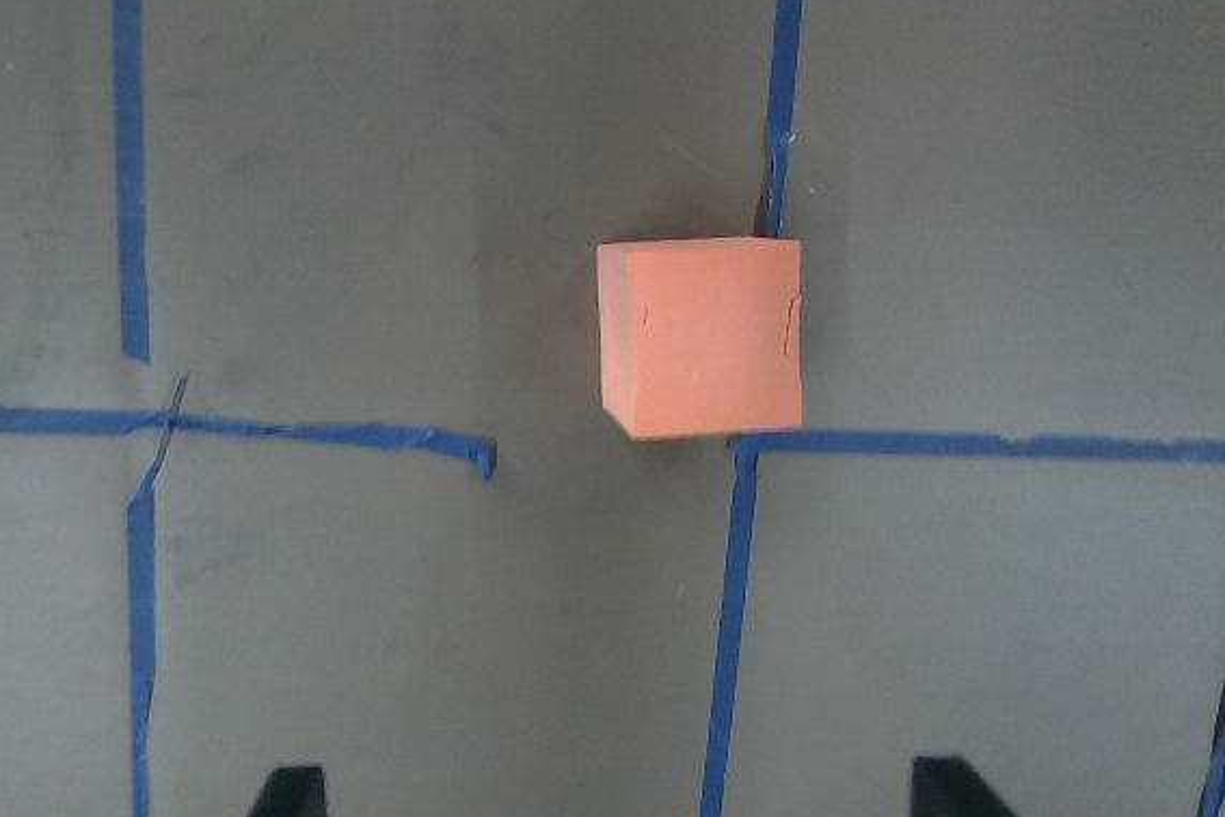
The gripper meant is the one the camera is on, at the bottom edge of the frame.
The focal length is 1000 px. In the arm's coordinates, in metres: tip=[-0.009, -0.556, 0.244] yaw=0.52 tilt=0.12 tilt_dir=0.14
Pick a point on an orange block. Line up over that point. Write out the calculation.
Orange block: pixel (698, 314)
Spot straight below the gripper: (504, 486)
Offset right in the picture ≈ 0.061 m
Offset up in the picture ≈ 0.068 m
Picture right, in the arm's axes = (cos(yaw), sin(yaw)) = (cos(0.52), sin(0.52)) = (0.868, 0.497)
Picture up, in the arm's axes = (-sin(yaw), cos(yaw)) = (-0.497, 0.868)
Move = offset right · picture right + offset up · picture up = 0.061 · (0.868, 0.497) + 0.068 · (-0.497, 0.868) = (0.019, 0.089) m
Target = tip + move = (-0.009, -0.556) + (0.019, 0.089) = (0.010, -0.467) m
Distance to move = √(0.019² + 0.089²) = 0.091 m
Lined up before the move (within 0.02 m)? 0.091 ≥ 0.02, so no
